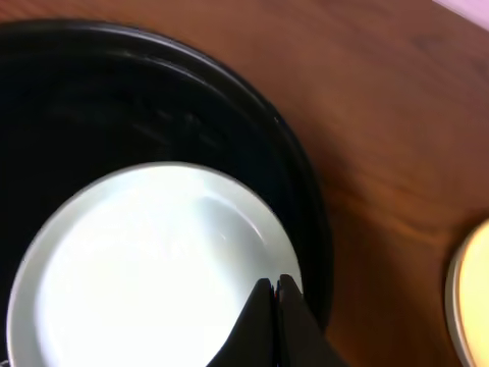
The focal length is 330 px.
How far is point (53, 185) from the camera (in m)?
0.243
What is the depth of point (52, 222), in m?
0.233
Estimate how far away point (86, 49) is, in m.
0.269
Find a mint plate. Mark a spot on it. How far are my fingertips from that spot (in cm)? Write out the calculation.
Where the fingertips would meet: pixel (265, 303), depth ≈ 9.5 cm
Mint plate: pixel (148, 266), depth ≈ 24.0 cm
Ahead = object depth - fingertip depth = 24.0 - 9.5 = 14.5 cm
Right of the fingertips ≈ -8.5 cm
Down from the fingertips ≈ 2.6 cm
Distance = √(ahead² + right² + down²) = √(14.5² + (-8.5)² + 2.6²) = 17.0 cm
